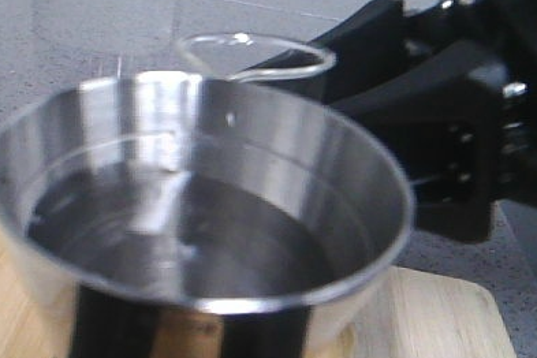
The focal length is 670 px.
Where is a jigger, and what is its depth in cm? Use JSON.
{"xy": [201, 224], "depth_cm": 10.1}
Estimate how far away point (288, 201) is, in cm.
9.6
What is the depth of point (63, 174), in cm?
8.9
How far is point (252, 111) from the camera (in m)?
0.094
